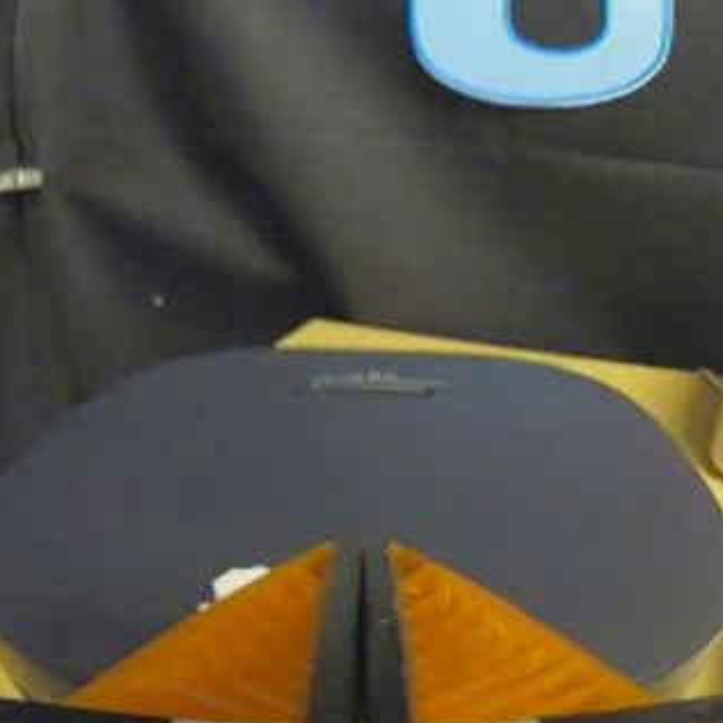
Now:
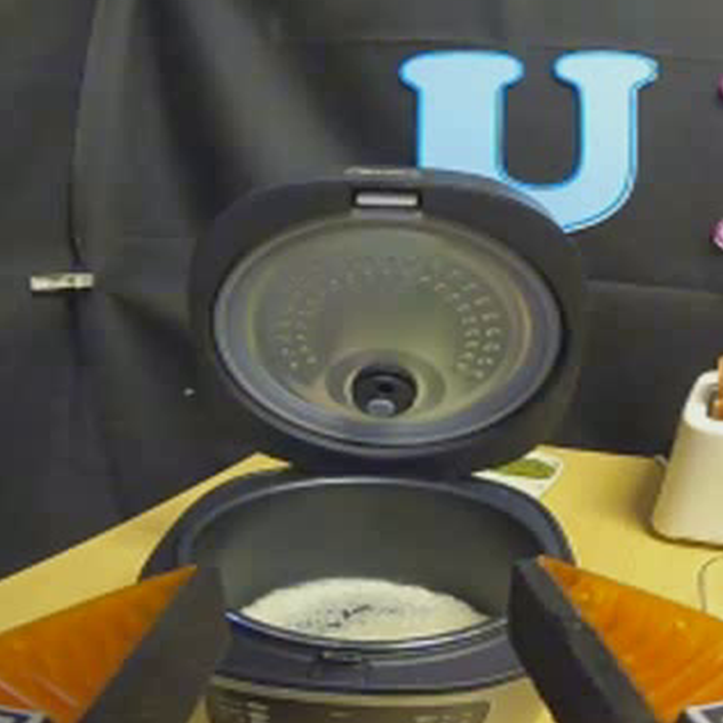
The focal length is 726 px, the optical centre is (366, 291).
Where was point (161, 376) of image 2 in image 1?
[124, 283]
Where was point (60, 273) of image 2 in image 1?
[2, 171]
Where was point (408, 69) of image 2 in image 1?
out of view
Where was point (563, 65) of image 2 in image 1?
out of view
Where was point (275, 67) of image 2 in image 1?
out of view
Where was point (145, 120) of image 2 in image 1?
out of view
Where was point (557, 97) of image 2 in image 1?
out of view
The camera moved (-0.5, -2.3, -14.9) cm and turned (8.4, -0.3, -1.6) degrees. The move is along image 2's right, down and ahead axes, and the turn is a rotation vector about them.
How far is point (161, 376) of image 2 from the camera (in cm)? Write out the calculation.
Match in image 1: (124, 283)
Lens distortion: too large to triangulate
Depth ≈ 113.0 cm
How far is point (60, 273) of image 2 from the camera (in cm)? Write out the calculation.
Match in image 1: (2, 171)
Lens distortion: too large to triangulate
Depth ≈ 107.5 cm
